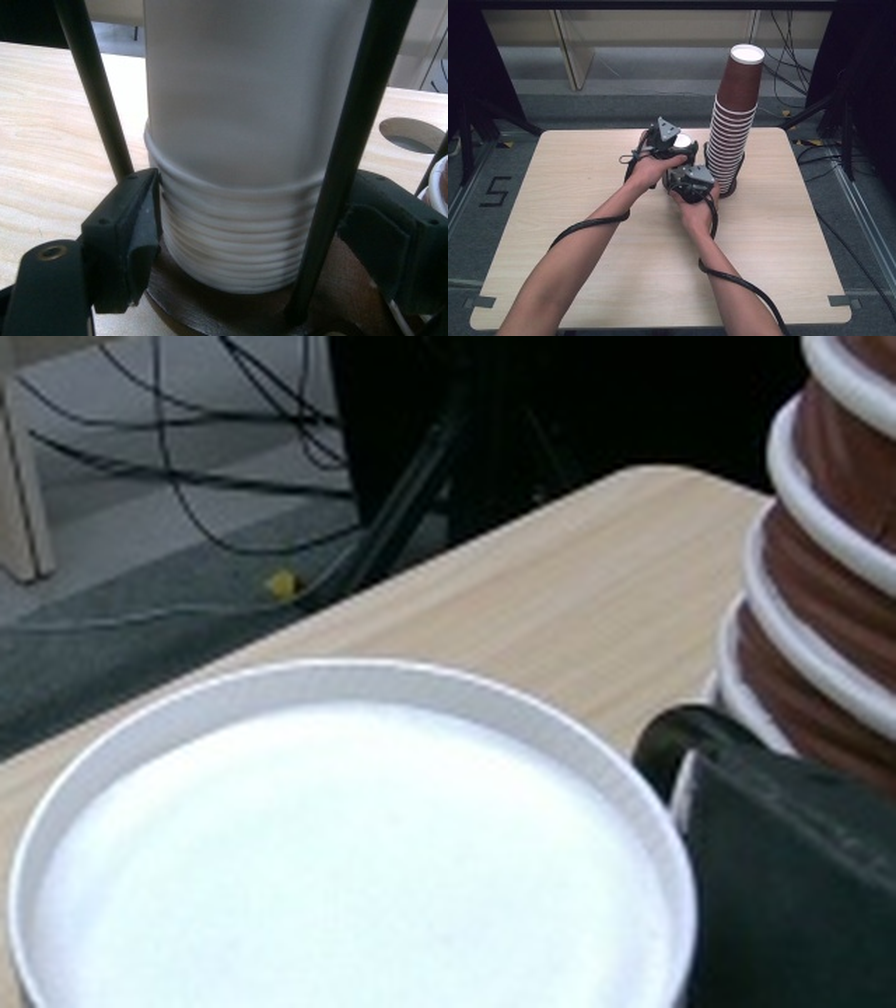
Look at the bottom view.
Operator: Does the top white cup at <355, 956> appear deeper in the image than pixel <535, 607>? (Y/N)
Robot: N
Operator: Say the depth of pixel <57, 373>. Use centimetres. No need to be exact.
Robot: Maybe 204 cm.
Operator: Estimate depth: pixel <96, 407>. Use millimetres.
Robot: Pixel <96, 407> sits about 1986 mm away.
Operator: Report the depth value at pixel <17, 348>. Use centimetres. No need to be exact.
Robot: Somewhere near 138 cm.
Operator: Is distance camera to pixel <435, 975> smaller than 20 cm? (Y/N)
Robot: Y
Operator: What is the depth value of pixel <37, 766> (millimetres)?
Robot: Looks like 317 mm.
